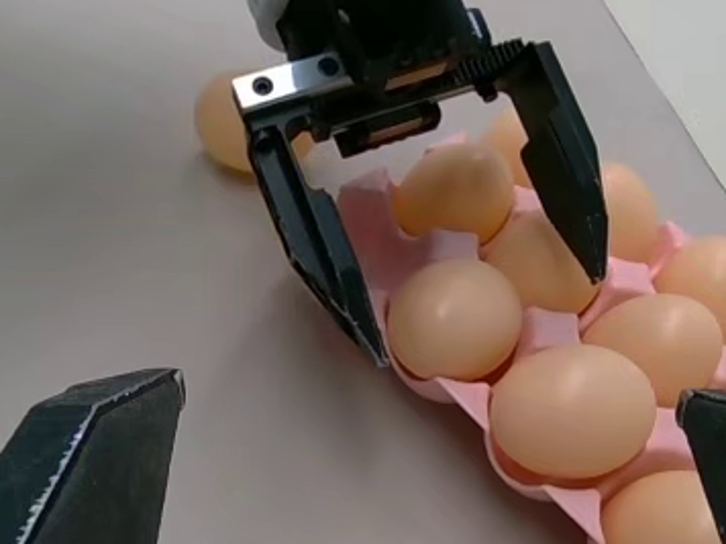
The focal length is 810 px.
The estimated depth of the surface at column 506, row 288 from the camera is 10.4 in.
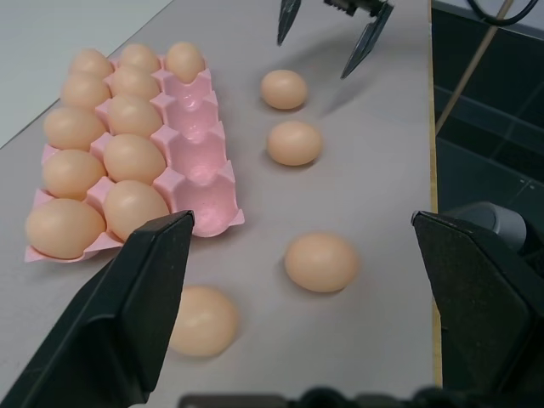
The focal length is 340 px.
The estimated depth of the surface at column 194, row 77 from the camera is 12.7 in.
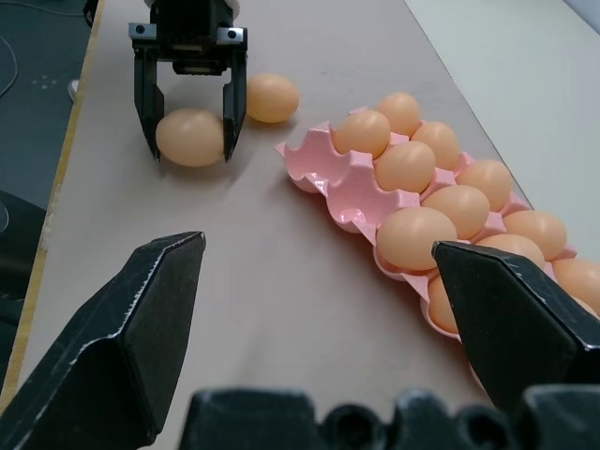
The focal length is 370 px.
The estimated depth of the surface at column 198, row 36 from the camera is 9.2 in.
